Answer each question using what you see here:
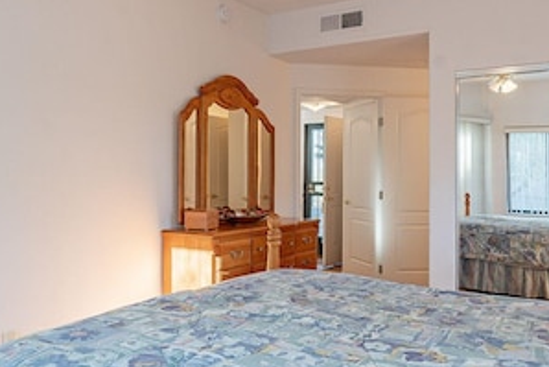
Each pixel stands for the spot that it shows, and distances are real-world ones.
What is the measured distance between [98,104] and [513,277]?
3.17 m

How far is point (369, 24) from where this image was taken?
177 inches

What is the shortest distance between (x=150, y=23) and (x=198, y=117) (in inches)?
30.7

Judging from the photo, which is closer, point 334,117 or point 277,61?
point 277,61

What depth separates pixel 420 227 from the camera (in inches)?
221

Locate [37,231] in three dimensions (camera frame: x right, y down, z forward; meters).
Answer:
(-1.30, 0.26, 3.02)

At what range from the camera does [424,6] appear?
167 inches

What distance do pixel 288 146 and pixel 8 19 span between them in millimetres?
2885

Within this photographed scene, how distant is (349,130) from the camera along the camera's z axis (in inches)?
237

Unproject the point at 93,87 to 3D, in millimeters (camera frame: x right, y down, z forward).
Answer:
(-1111, -590, 3364)

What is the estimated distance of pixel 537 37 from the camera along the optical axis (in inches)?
151

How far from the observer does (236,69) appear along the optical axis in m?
4.66

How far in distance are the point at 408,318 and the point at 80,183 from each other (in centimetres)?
226

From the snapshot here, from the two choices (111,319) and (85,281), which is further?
(85,281)

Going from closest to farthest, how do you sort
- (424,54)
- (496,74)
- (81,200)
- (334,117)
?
(81,200), (496,74), (424,54), (334,117)

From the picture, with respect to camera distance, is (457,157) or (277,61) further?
(277,61)

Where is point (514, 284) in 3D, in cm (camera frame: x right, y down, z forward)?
(177, 74, 408)

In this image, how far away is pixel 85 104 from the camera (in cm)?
332

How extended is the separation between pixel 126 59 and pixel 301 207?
2351mm

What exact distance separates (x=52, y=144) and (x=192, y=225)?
1.17m

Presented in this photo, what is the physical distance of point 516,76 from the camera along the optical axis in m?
3.98

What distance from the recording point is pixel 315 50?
4871 millimetres

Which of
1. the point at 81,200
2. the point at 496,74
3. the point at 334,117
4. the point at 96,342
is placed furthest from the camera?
the point at 334,117
